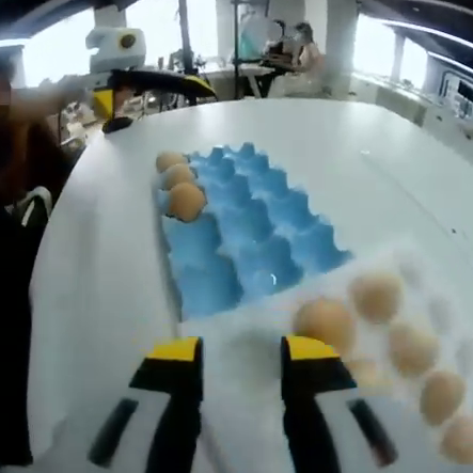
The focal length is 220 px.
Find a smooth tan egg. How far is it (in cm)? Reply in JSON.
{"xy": [375, 294], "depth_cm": 13.2}
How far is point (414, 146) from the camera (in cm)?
45.5
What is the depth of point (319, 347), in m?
0.09
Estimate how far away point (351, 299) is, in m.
0.14
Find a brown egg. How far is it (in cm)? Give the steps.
Pixel: (186, 204)
Opposite edges: (179, 218), (193, 184)
Apparent size = sqrt((193 - 179)^2 + (218 - 184)^2) = 37 px
Physical size ≈ 3.5 cm
Distance from the camera = focal length * physical size / apparent size = 220 * 3.5 / 37 = 20.8 cm
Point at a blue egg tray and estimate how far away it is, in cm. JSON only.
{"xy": [256, 240], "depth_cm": 19.4}
